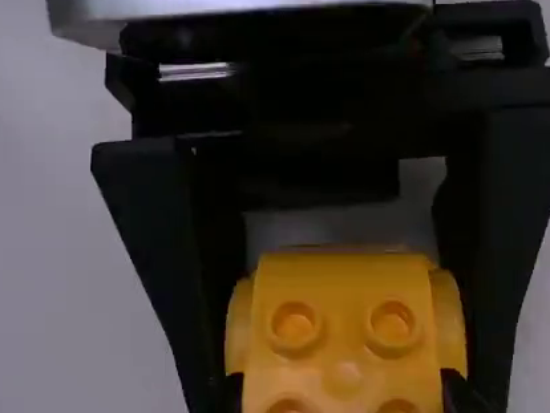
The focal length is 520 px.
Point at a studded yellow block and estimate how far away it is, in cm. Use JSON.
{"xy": [344, 337], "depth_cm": 8.8}
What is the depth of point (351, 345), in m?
0.09
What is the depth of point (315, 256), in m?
0.10
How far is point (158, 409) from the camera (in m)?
0.14
